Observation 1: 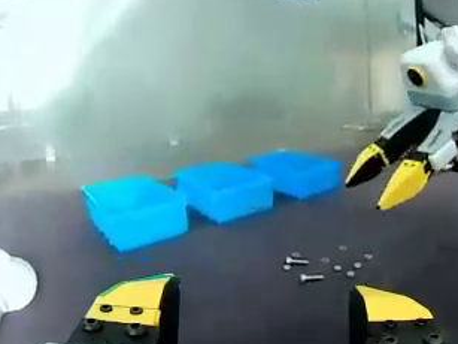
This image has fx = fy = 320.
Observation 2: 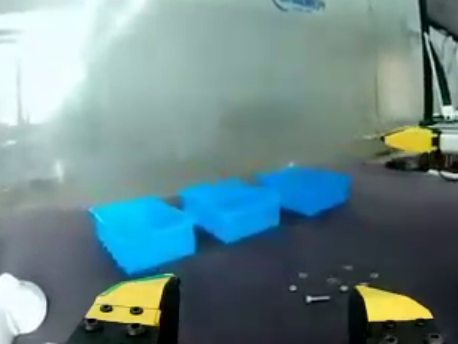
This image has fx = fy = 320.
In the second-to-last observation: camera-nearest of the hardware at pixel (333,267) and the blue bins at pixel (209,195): The hardware.
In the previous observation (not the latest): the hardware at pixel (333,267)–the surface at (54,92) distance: 59.4cm.
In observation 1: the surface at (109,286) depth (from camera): 30.4cm.
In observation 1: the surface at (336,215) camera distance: 46.4cm.
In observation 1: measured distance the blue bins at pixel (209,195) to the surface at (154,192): 10.1cm.
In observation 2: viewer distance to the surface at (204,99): 75.9cm.
